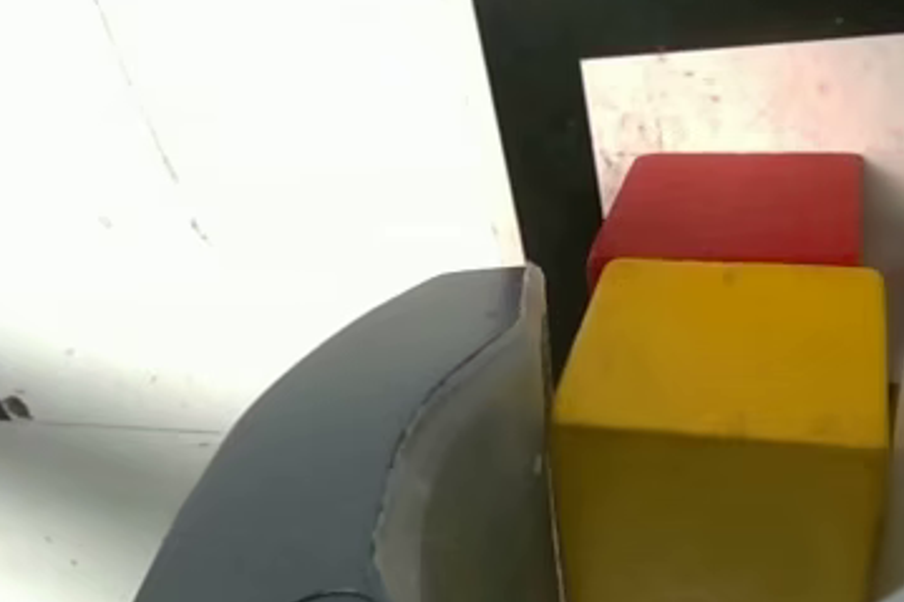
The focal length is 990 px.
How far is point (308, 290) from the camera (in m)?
0.225
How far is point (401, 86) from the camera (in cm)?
18.8
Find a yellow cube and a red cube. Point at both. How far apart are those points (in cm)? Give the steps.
Yellow cube: at (723, 391), depth ≈ 11.9 cm
Red cube: at (683, 205), depth ≈ 16.3 cm
Gap across the image ≈ 3.0 cm
Depth gap = 16.3 - 11.9 = 4.4 cm
Straight-line distance = √(gap across the image² + depth gap²) = √(3.0² + 4.4²) = 5.3 cm
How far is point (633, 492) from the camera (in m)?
0.121
